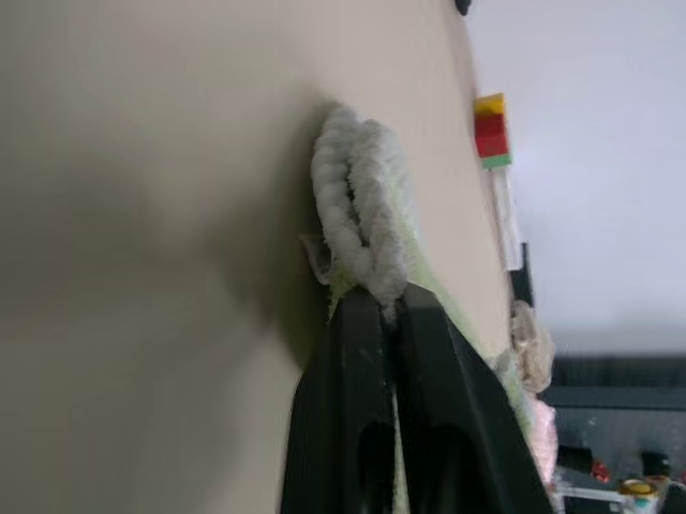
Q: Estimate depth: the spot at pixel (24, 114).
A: Approx. 6.0 cm
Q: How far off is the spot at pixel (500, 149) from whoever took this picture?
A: Approx. 56.7 cm
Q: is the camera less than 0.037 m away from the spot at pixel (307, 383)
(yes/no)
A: No
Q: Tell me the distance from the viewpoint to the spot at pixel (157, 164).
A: Approx. 7.5 cm
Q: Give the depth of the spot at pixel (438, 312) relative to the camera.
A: Approx. 7.5 cm
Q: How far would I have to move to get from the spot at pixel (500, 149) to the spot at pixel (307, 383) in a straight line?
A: Approx. 57.3 cm
